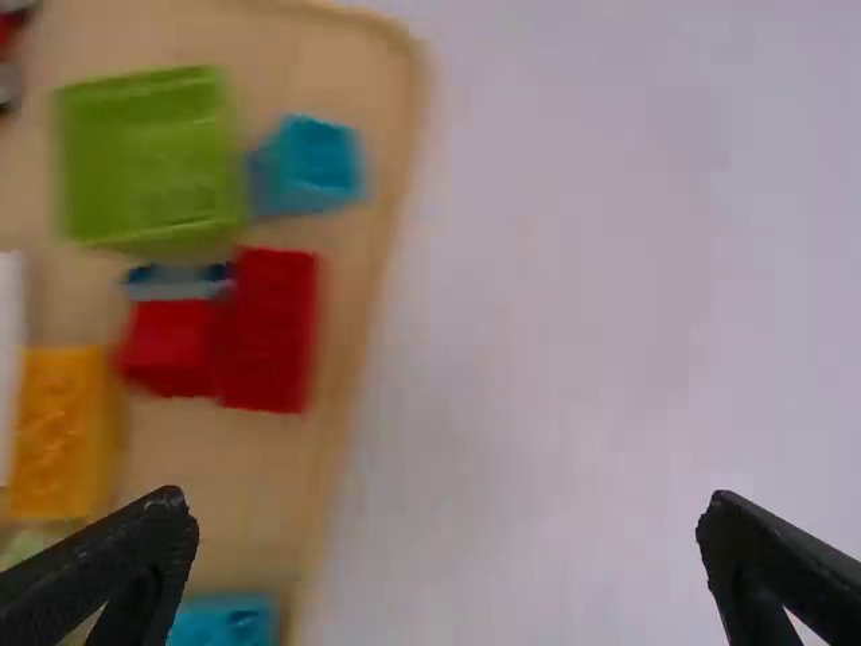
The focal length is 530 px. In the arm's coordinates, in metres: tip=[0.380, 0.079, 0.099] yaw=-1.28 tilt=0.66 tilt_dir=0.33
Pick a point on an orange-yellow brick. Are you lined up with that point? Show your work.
Orange-yellow brick: at (61, 431)
Where the gripper would land if lowered straight down: (452, 471)
Error right in the picture ≈ -0.153 m
Error up in the picture ≈ 0.016 m
Picture right, in the arm's axes = (cos(yaw), sin(yaw)) = (cos(-1.28), sin(-1.28)) = (0.287, -0.958)
Picture up, in the arm's axes = (-sin(yaw), cos(yaw)) = (0.958, 0.287)
Move = error right × picture right + error up × picture up = -0.153 × (0.287, -0.958) + 0.016 × (0.958, 0.287) = (-0.029, 0.151) m
Target = tip + move = (0.380, 0.079) + (-0.029, 0.151) = (0.351, 0.230) m
Length of the move = √((-0.029)² + 0.151²) = 0.154 m
Lined up (within 0.02 m)? 0.154 ≥ 0.02, so no
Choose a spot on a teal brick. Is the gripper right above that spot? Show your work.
Teal brick: at (307, 164)
Where the gripper would land if lowered straight down: (452, 471)
Error right in the picture ≈ -0.058 m
Error up in the picture ≈ 0.123 m
Picture right, in the arm's axes = (cos(yaw), sin(yaw)) = (cos(-1.28), sin(-1.28)) = (0.287, -0.958)
Picture up, in the arm's axes = (-sin(yaw), cos(yaw)) = (0.958, 0.287)
Move = error right × picture right + error up × picture up = -0.058 × (0.287, -0.958) + 0.123 × (0.958, 0.287) = (0.101, 0.091) m
Target = tip + move = (0.380, 0.079) + (0.101, 0.091) = (0.481, 0.170) m
Length of the move = √(0.101² + 0.091²) = 0.136 m
Lined up (within 0.02 m)? 0.136 ≥ 0.02, so no
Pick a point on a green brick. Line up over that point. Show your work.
Green brick: at (150, 154)
Where the gripper would land if lowered straight down: (452, 471)
Error right in the picture ≈ -0.124 m
Error up in the picture ≈ 0.129 m
Picture right, in the arm's axes = (cos(yaw), sin(yaw)) = (cos(-1.28), sin(-1.28)) = (0.287, -0.958)
Picture up, in the arm's axes = (-sin(yaw), cos(yaw)) = (0.958, 0.287)
Move = error right × picture right + error up × picture up = -0.124 × (0.287, -0.958) + 0.129 × (0.958, 0.287) = (0.088, 0.156) m
Target = tip + move = (0.380, 0.079) + (0.088, 0.156) = (0.468, 0.235) m
Length of the move = √(0.088² + 0.156²) = 0.179 m
Lined up before moving (within 0.02 m)? 0.179 ≥ 0.02, so no
